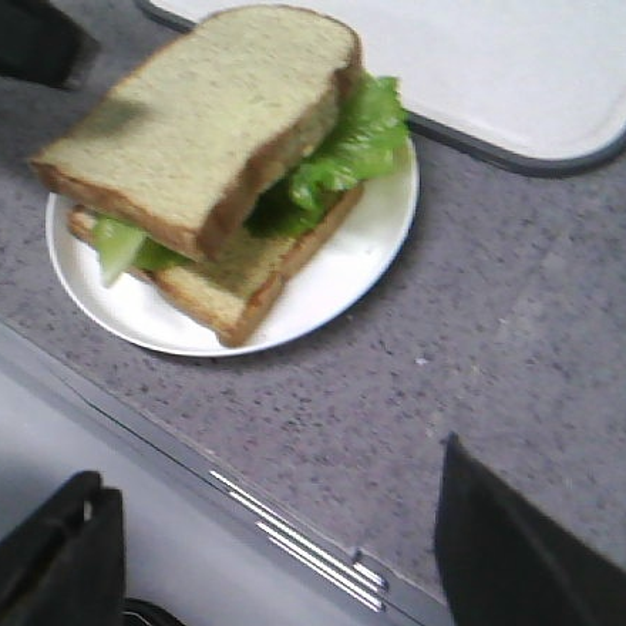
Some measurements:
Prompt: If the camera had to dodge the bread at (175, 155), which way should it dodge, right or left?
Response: right

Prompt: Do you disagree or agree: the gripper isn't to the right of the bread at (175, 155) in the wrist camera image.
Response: disagree

